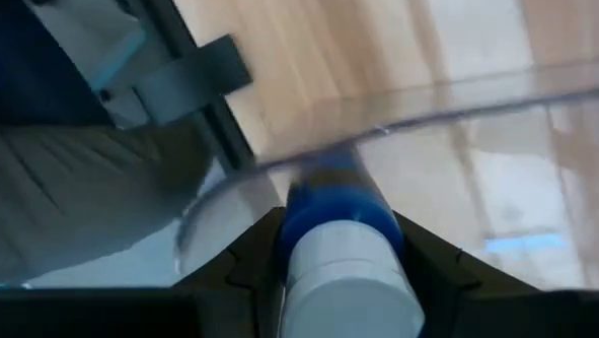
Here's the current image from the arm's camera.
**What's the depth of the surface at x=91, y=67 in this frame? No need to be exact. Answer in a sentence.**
The surface at x=91, y=67 sits 0.17 m from the camera.

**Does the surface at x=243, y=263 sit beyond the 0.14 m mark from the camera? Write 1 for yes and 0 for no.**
0

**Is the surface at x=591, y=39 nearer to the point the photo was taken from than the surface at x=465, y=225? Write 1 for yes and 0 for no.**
1

